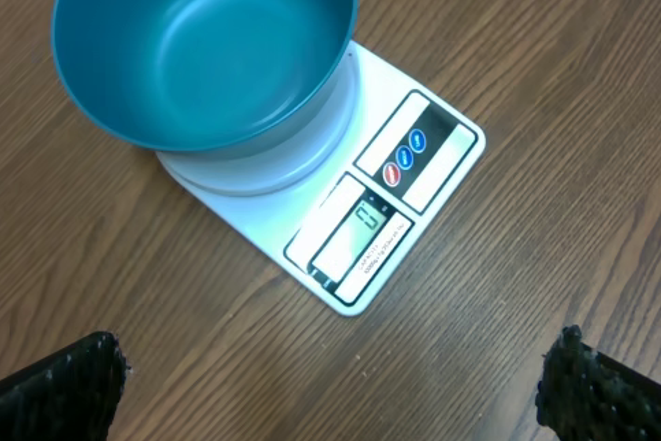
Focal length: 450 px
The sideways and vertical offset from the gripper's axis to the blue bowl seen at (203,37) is nine centimetres to the left and four centimetres up.
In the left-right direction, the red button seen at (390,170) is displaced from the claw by three centimetres to the right.
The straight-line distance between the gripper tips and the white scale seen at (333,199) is nineteen centimetres.
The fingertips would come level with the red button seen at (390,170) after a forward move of twenty centimetres.
